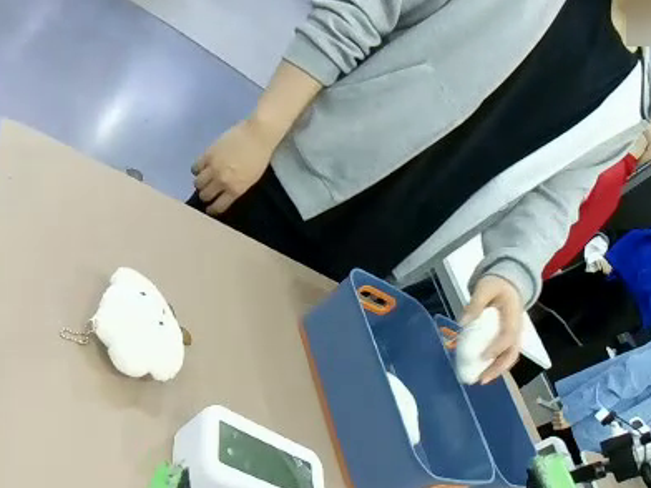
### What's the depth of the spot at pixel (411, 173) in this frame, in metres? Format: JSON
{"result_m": 0.799}

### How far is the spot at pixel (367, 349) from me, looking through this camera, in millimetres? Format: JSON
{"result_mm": 652}

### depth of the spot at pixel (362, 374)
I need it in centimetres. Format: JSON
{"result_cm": 64.6}

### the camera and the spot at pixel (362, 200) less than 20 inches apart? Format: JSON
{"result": false}

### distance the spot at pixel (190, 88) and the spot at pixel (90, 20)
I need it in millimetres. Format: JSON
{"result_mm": 582}

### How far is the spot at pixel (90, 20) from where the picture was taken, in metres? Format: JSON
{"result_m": 2.405}

